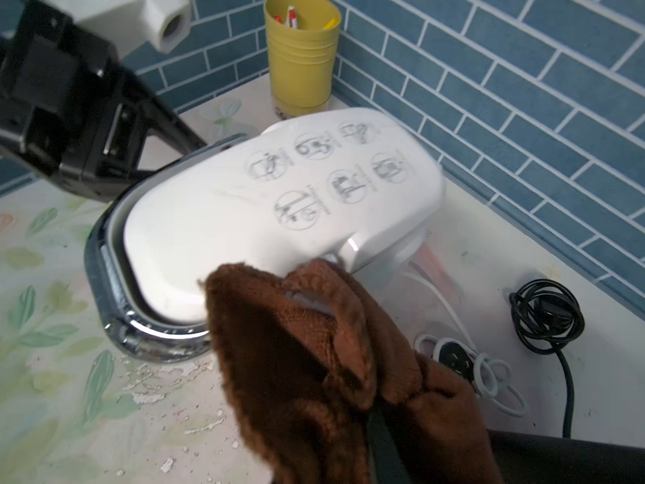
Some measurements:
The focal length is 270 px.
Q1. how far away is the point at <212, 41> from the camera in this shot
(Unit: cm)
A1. Close to 52.7 cm.

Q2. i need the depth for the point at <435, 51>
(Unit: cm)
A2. That's 44.8 cm.

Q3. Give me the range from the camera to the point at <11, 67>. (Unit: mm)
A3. It's 130 mm away.

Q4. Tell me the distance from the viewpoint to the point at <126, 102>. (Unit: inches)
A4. Roughly 6.3 in from the viewpoint.

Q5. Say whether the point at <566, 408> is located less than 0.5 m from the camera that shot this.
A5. yes

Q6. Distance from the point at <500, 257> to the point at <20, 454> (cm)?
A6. Close to 62.9 cm.

